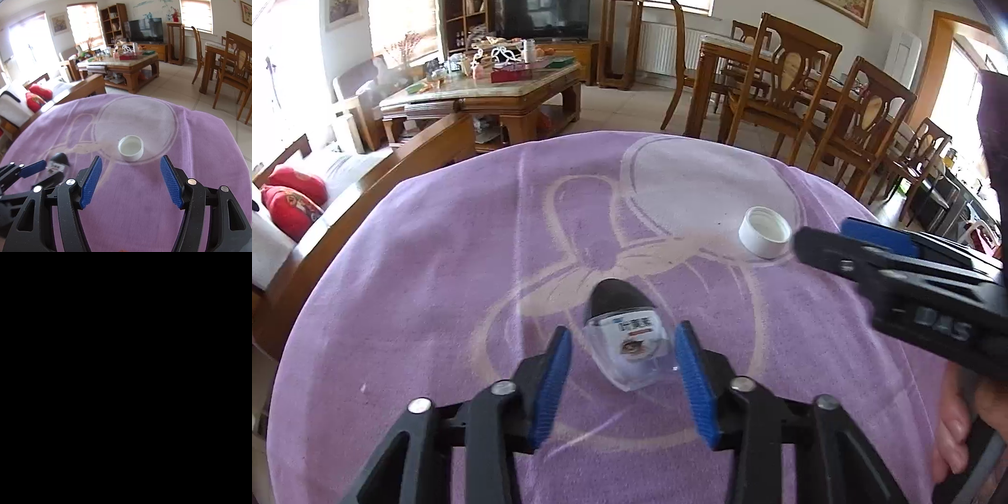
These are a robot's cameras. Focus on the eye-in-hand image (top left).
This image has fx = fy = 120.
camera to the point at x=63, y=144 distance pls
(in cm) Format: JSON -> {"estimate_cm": 20.9}
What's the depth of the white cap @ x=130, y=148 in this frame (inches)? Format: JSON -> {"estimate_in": 6.9}
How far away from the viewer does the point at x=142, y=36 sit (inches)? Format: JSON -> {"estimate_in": 106.7}
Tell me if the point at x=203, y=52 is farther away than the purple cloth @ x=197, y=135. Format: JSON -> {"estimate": true}
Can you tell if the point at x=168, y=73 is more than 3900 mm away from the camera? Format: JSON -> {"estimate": false}
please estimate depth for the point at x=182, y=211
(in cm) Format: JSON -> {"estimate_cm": 10.1}
